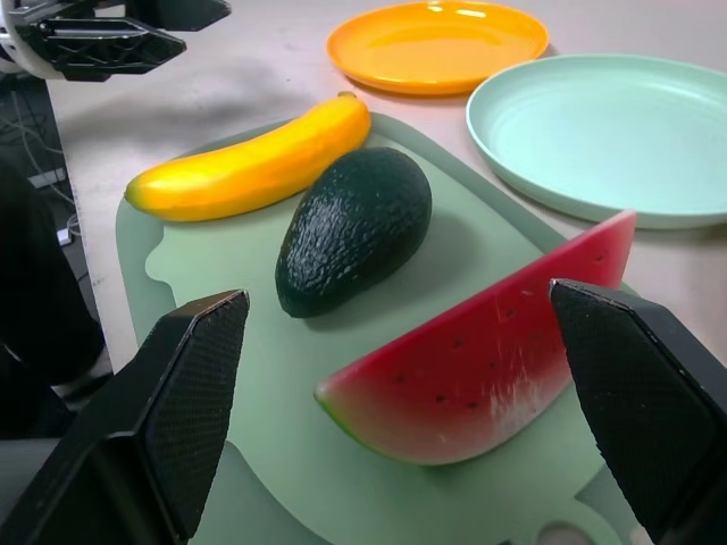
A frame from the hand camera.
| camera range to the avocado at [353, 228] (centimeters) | 19.0 |
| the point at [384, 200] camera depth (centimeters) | 19.4 |
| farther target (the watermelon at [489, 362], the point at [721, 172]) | point at [721, 172] |
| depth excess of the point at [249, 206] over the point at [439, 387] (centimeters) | 12.3 |
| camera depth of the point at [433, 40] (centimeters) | 43.8 |
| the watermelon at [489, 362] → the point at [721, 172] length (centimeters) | 21.8 |
